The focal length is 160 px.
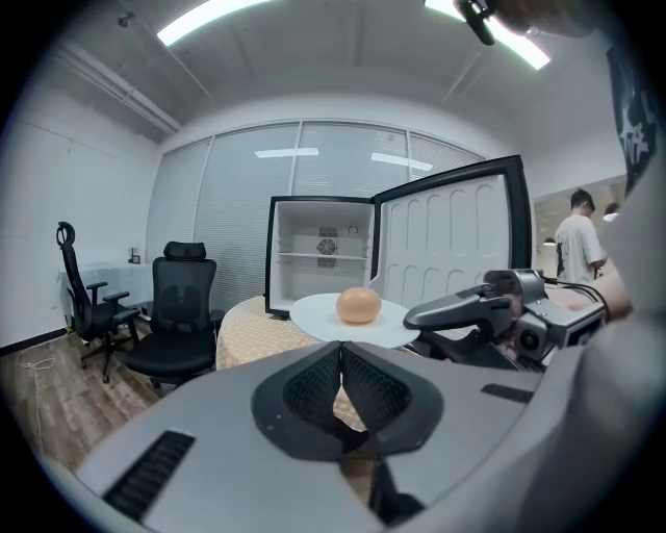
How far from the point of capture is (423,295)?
1.166ft

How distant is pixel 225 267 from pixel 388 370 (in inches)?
66.09

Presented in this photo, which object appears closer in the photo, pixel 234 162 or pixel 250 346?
pixel 250 346

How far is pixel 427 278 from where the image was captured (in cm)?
34.8

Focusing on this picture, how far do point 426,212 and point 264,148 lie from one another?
169.2cm

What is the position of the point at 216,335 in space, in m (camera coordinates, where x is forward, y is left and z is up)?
(0.808, 0.747, -0.443)

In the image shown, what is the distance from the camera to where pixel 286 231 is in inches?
26.20

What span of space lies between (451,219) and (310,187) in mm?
1264

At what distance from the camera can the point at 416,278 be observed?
0.37 meters

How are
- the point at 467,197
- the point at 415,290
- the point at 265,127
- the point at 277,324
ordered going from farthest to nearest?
the point at 265,127 > the point at 277,324 > the point at 415,290 > the point at 467,197

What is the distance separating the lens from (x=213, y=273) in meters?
1.07

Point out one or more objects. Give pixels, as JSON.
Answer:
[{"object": "plate", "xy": [311, 311]}, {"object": "person", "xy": [578, 245]}]

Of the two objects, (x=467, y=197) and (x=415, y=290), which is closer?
(x=467, y=197)

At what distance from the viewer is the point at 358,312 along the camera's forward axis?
0.16m

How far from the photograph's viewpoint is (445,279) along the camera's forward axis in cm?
30.7

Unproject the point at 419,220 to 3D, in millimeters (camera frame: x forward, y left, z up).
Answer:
(366, -217, 118)

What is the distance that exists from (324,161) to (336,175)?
0.610ft

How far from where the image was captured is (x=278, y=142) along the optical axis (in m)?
1.28
